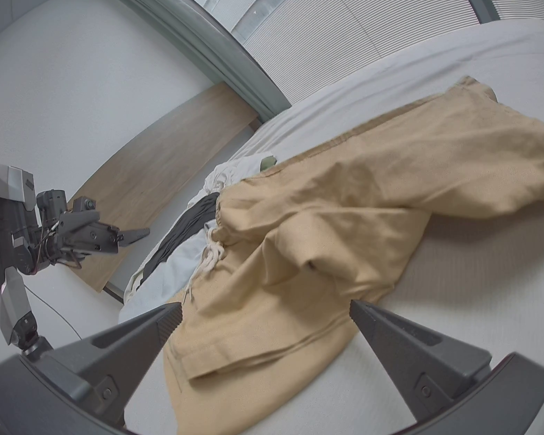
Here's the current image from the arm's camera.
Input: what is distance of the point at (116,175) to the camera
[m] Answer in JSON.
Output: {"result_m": 0.689}
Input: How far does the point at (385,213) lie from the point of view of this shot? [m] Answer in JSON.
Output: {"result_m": 0.089}
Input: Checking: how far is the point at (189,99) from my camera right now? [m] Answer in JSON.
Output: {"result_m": 0.998}
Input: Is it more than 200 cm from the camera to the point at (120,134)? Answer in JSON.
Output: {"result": false}
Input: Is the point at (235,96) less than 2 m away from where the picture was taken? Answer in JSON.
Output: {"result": true}
